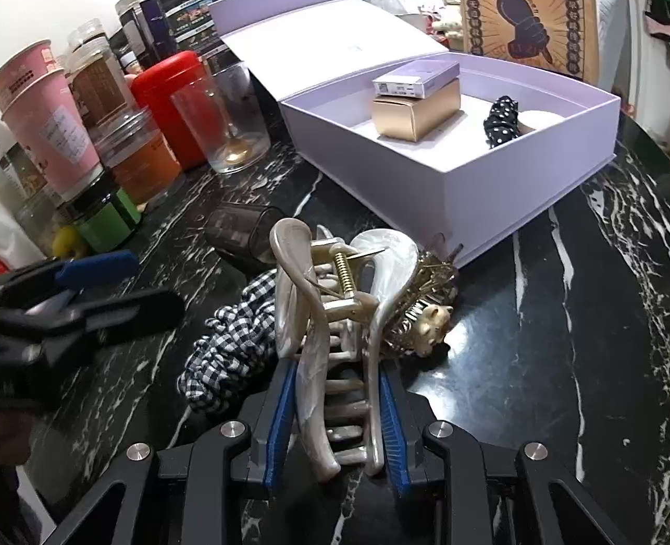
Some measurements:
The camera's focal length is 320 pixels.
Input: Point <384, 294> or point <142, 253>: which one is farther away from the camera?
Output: point <142, 253>
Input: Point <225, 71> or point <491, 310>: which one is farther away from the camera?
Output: point <225, 71>
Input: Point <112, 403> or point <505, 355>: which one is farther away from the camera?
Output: point <112, 403>
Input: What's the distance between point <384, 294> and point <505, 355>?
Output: 6.6 cm
